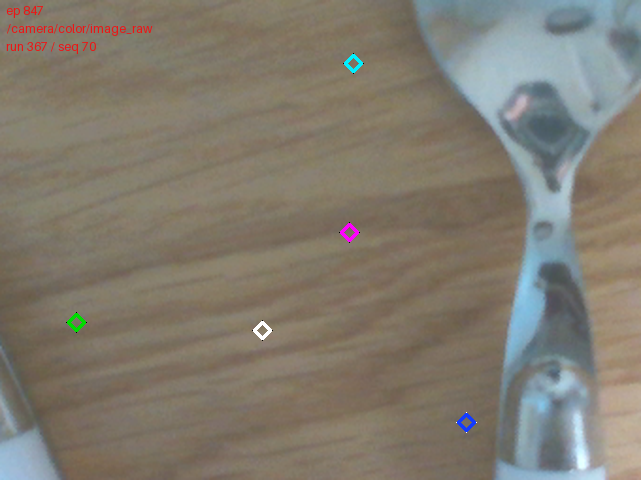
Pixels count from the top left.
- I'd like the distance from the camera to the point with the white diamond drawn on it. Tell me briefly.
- 14.7 centimeters.
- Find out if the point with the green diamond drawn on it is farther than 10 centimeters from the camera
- yes
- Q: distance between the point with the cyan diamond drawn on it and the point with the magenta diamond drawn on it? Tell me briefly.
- Best guess: 2.2 centimeters.
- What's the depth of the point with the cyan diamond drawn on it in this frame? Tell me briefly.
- Depth: 14.6 centimeters.
